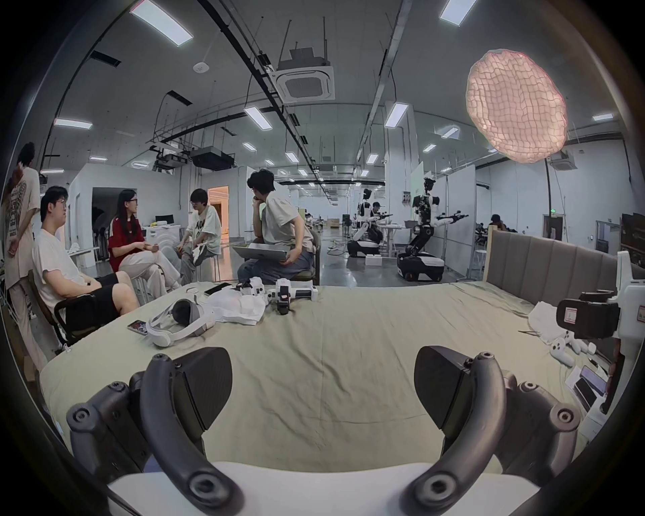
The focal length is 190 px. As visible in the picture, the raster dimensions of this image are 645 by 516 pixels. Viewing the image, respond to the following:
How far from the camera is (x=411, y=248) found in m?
2.654

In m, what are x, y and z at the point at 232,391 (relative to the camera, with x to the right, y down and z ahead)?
(-0.205, 0.300, 0.330)

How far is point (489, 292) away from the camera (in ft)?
2.598

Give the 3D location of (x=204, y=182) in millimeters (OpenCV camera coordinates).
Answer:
(-4734, -3047, 6299)

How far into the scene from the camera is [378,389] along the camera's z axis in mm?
353

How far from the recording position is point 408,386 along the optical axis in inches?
13.71

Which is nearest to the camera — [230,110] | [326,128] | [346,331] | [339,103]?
[346,331]

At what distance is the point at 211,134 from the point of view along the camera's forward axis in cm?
525.7

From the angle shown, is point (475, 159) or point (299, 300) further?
point (475, 159)

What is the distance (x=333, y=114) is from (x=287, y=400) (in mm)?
7351

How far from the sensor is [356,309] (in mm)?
765

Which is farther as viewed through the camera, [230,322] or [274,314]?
[274,314]

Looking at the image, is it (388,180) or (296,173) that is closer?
(388,180)

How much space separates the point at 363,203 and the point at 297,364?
3984 mm

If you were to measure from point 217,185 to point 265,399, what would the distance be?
7931 mm

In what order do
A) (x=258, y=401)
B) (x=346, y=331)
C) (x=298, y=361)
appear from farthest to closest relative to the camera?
(x=346, y=331)
(x=298, y=361)
(x=258, y=401)

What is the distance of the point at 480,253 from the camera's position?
2657 millimetres

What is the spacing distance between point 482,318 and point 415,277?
204.5 cm

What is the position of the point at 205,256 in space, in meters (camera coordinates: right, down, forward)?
(-1.389, -0.021, 1.981)

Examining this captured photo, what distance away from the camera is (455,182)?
259.3 centimetres

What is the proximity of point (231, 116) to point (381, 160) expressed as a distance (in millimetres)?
5361

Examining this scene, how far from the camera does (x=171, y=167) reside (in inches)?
209.19

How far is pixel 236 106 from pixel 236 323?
600.7 cm
